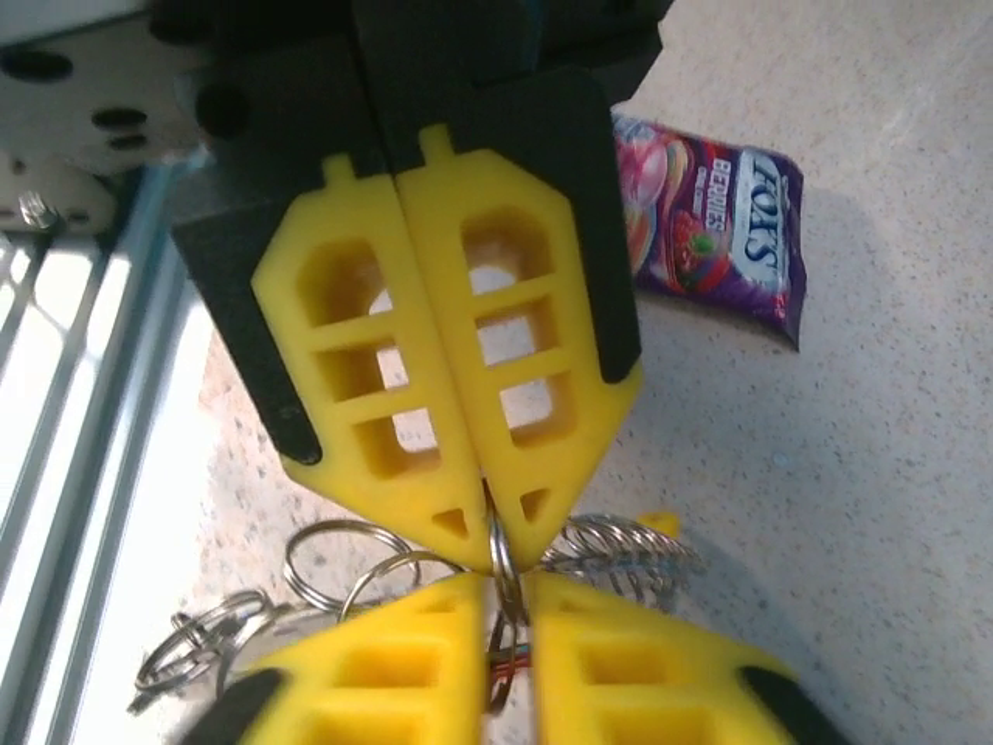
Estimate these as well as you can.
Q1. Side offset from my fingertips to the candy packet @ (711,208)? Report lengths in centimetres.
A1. Right: 11.5 cm

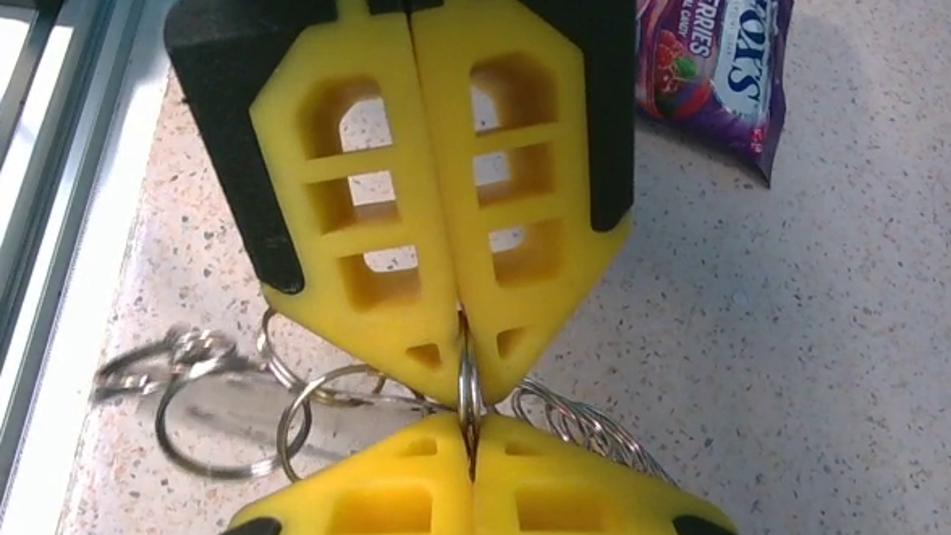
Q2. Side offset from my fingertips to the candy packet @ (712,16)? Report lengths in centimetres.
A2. Right: 12.9 cm

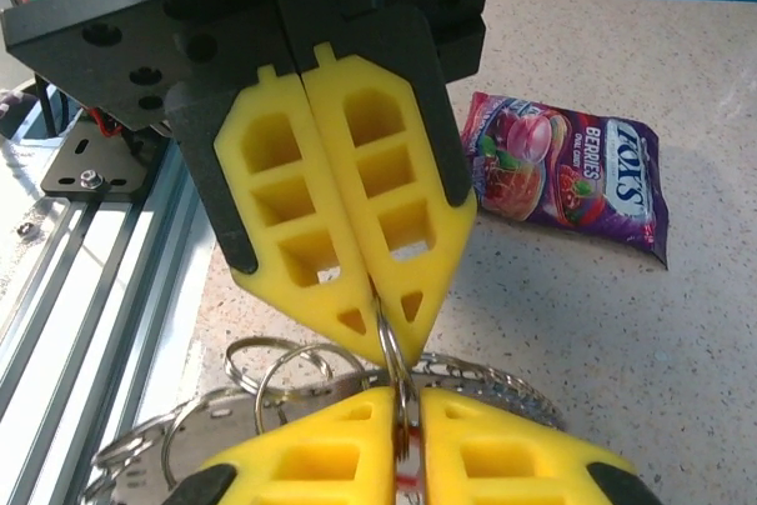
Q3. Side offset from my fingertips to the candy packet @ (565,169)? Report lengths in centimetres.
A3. Right: 11.4 cm

